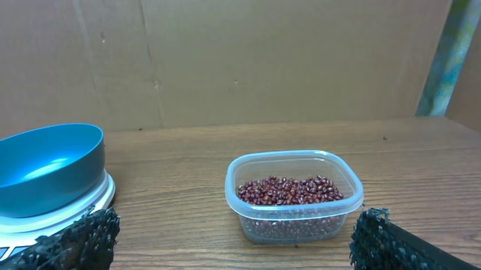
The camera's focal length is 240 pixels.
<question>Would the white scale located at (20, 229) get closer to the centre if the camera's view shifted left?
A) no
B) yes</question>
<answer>B</answer>
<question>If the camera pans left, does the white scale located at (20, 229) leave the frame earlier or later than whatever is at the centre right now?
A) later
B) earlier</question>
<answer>A</answer>
